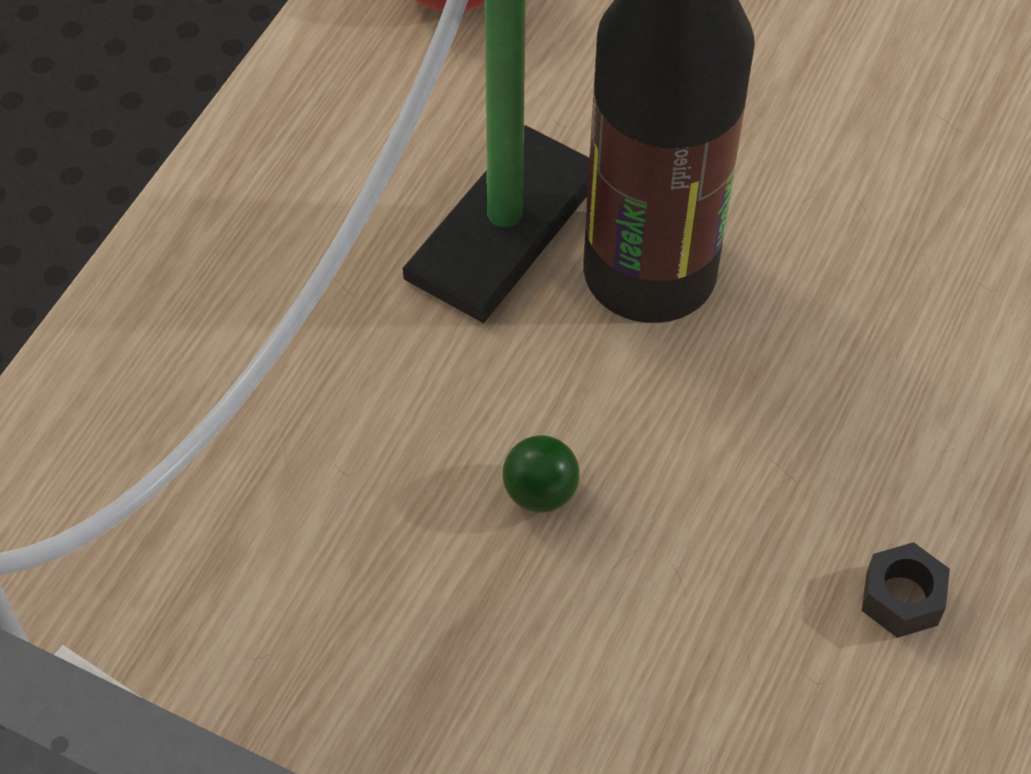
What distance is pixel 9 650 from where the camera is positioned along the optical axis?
443 mm

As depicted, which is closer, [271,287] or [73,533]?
[73,533]

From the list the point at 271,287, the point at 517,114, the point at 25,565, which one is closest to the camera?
the point at 25,565

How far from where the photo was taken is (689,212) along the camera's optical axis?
3.165 feet

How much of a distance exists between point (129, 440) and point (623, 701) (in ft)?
0.975

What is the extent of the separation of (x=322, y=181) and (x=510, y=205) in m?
0.123

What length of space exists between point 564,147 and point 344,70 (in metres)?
0.151

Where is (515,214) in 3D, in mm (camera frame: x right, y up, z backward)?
(0, 96, -1054)

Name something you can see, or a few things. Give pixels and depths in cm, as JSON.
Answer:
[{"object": "nut", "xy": [914, 570], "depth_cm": 95.2}]

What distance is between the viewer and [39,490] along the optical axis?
986mm

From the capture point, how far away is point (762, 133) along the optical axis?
111.8 cm

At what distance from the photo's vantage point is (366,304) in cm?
105.1

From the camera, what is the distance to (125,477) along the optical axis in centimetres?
99.0

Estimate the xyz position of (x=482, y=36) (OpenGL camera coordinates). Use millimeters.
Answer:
(-20, 215, -1159)

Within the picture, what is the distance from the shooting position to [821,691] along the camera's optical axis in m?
0.928

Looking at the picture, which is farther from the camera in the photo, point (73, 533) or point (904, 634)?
point (904, 634)

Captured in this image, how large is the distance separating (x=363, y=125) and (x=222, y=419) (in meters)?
0.307

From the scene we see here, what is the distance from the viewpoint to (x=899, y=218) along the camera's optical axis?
1085 millimetres
